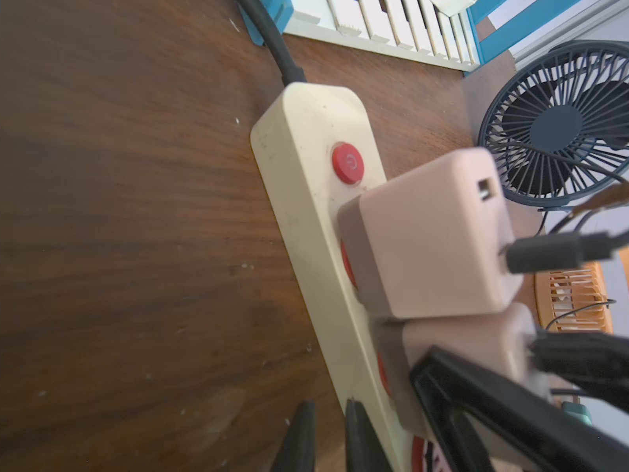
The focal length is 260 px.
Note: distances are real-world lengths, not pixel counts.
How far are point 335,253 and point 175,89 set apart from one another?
0.274ft

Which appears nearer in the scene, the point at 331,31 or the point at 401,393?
the point at 401,393

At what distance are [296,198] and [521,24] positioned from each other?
0.324 m

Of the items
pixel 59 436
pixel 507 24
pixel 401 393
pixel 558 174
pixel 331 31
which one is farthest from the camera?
pixel 507 24

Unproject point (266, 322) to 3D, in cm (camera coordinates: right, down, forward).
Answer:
(-2.1, 3.5, 11.3)

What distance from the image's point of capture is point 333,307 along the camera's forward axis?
0.365 feet

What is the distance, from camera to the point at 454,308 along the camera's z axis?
0.082 meters

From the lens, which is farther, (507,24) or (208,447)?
(507,24)

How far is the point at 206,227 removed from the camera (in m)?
0.104

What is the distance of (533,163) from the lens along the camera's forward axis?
262 mm

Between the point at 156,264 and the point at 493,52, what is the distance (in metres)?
0.379

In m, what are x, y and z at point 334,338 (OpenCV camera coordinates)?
(0.009, 0.043, 0.115)

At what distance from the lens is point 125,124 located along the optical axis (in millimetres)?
94

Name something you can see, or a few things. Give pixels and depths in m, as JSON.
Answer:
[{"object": "pink USB adapter", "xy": [432, 232], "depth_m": 0.084}, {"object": "red button", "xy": [347, 163], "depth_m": 0.113}]

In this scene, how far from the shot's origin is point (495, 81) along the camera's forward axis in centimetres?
40.8

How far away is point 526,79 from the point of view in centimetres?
26.8

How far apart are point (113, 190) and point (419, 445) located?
0.474 feet

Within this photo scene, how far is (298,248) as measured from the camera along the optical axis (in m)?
0.117
